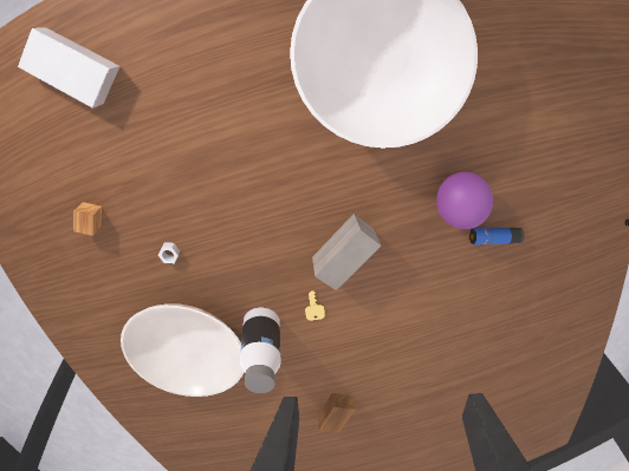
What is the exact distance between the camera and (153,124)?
13.21 inches

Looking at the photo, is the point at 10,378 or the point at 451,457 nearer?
the point at 451,457

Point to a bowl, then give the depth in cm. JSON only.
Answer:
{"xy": [383, 54], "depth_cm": 31.8}

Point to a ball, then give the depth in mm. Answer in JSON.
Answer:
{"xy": [465, 200], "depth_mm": 339}

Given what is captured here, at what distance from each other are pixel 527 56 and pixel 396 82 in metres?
0.145

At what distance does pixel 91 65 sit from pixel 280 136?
18.6 centimetres

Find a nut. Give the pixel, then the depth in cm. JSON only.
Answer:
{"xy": [172, 249], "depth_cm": 38.7}

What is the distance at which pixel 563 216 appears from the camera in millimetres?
418

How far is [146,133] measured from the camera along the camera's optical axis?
339 mm

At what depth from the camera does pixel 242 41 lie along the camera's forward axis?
30.8 cm

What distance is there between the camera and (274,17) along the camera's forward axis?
300mm

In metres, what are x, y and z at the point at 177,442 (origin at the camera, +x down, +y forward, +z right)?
(0.344, 0.569, -0.232)

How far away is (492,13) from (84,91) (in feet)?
1.245

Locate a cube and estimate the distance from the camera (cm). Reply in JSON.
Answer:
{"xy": [86, 218], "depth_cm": 34.9}

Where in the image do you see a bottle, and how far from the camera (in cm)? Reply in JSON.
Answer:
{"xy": [260, 350], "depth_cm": 38.3}

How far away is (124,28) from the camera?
0.290 metres

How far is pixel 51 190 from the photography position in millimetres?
354

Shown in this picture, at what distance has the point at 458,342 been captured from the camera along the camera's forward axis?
501 millimetres

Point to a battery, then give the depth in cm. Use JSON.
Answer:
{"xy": [495, 235], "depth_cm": 40.2}

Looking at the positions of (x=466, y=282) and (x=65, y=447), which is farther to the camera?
(x=65, y=447)

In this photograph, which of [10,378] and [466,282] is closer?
[466,282]

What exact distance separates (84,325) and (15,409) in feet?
6.915

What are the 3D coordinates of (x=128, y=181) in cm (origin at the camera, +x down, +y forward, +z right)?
(-5.3, 35.9, -18.5)
